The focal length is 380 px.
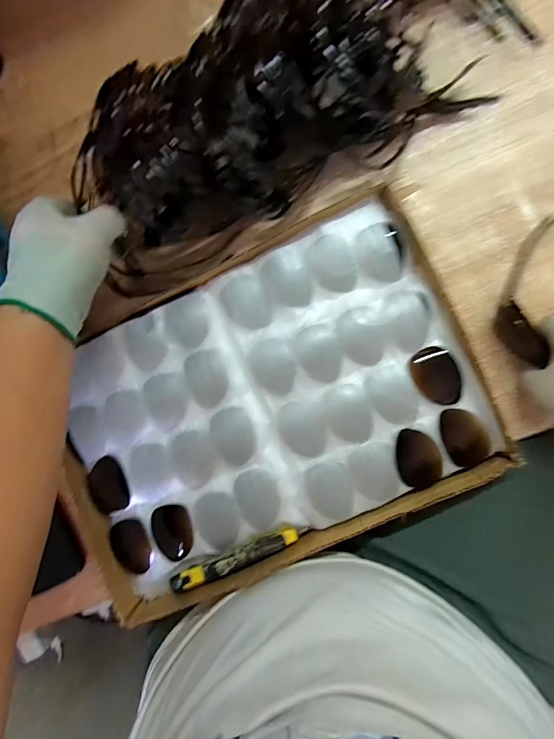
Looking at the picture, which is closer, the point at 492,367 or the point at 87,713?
the point at 492,367

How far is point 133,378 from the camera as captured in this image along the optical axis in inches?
16.55

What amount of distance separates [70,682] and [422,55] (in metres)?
1.117

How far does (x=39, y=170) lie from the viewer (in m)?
0.469

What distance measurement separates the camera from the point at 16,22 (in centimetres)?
48.1

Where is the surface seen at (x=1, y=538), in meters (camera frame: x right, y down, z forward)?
(-0.172, 0.106, 0.240)

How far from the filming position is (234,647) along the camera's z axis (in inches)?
12.67

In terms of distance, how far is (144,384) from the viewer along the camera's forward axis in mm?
420

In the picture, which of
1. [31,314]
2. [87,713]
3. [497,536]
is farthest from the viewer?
[87,713]

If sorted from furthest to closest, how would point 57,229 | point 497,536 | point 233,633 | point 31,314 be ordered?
1. point 497,536
2. point 233,633
3. point 57,229
4. point 31,314

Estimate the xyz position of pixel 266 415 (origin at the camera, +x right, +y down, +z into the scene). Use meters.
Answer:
(-0.011, 0.049, 0.406)

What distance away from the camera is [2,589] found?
0.764 ft

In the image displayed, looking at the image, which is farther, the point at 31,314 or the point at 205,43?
the point at 205,43

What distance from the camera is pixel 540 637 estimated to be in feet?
1.157

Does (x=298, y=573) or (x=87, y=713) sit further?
(x=87, y=713)

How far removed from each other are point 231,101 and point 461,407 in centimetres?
37.3

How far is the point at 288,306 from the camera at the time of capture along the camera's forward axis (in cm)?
40.8

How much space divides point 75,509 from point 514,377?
0.501m

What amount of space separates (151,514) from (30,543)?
0.162 metres

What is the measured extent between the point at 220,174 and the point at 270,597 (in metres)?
0.413

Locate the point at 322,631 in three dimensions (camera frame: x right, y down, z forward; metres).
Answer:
(0.036, 0.211, 0.309)

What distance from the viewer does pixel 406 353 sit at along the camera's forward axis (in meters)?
0.389

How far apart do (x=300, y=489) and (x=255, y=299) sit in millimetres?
208
